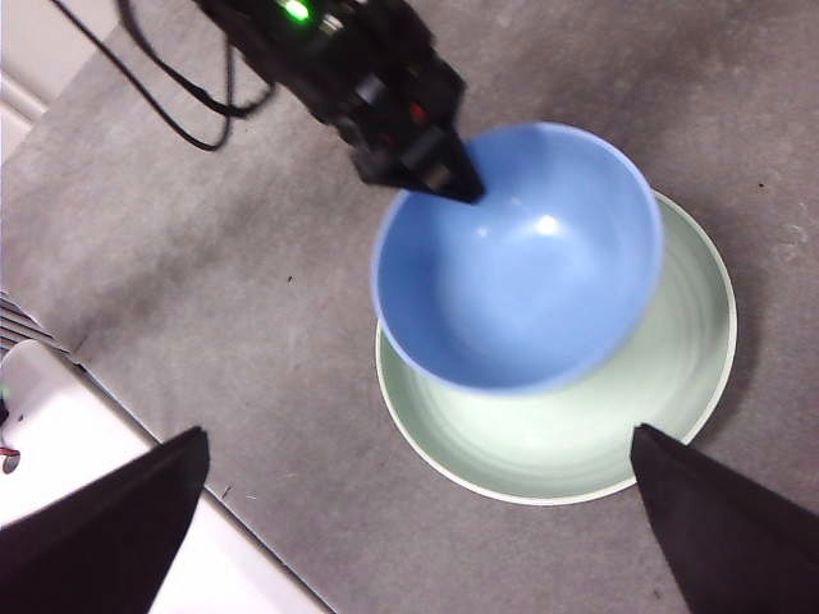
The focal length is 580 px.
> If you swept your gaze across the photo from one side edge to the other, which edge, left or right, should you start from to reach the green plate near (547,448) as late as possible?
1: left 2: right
1
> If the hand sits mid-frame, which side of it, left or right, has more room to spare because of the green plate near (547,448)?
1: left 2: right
1
